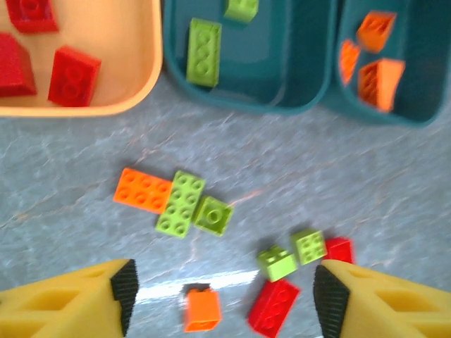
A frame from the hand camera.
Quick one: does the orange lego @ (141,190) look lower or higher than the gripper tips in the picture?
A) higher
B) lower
A
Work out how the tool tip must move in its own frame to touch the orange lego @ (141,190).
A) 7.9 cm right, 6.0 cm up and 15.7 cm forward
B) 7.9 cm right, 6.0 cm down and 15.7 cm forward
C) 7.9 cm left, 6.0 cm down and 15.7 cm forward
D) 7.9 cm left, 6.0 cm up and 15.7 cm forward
C
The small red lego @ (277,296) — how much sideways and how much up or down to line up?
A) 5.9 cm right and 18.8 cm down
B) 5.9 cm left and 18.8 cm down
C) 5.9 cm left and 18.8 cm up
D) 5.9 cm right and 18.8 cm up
A
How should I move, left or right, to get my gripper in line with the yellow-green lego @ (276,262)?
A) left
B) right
B
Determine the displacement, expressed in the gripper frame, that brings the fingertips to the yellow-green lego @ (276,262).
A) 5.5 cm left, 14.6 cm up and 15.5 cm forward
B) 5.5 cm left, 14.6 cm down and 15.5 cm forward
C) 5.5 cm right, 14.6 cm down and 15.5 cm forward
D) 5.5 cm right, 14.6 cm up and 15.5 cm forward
C
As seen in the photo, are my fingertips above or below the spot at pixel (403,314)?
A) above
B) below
A
